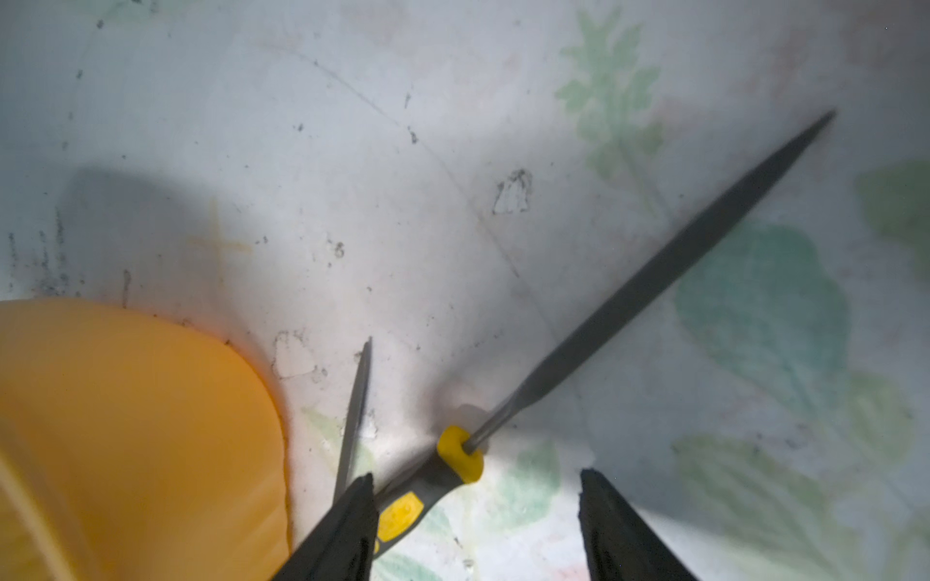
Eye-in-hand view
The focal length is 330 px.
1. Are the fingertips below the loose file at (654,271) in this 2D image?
Yes.
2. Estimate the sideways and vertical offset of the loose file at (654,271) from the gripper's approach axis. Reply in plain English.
The in-plane displacement from the gripper axis to the loose file at (654,271) amounts to 48mm to the right and 56mm up.
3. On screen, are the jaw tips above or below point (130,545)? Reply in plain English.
In the shot, the jaw tips are above point (130,545).
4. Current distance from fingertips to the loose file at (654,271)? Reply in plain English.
From the fingertips, the distance to the loose file at (654,271) comes to 75mm.
